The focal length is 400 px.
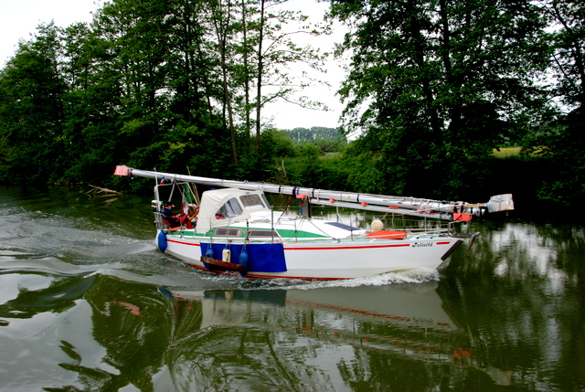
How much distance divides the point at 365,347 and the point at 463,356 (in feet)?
5.50

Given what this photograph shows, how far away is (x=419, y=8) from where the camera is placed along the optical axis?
66.5 feet

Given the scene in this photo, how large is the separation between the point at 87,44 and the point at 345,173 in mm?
24294

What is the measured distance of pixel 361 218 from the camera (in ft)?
62.7

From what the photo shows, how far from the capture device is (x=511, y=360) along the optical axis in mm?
6598

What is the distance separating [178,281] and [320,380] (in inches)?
248

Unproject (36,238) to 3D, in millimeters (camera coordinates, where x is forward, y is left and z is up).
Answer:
(15570, 10098, -1692)

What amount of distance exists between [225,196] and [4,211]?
55.3 ft

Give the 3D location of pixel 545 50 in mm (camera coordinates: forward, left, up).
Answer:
(16828, -10758, 6186)

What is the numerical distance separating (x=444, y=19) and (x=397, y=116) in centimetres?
534

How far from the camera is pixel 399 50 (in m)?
20.3

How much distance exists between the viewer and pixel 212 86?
1201 inches

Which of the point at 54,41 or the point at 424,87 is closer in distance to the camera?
the point at 424,87

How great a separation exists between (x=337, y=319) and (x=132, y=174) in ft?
32.5

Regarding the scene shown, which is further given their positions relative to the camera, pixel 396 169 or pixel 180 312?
pixel 396 169

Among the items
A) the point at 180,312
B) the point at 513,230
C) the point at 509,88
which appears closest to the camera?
the point at 180,312

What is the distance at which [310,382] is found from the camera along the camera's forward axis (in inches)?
239

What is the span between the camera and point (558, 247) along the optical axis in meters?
13.7

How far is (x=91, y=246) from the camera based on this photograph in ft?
48.6

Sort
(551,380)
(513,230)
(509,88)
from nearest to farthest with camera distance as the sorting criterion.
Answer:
(551,380)
(513,230)
(509,88)

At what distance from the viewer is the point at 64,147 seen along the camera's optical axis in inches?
1510

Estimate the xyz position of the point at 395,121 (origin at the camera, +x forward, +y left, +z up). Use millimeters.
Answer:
(19641, -5109, 3724)

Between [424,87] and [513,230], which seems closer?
[513,230]
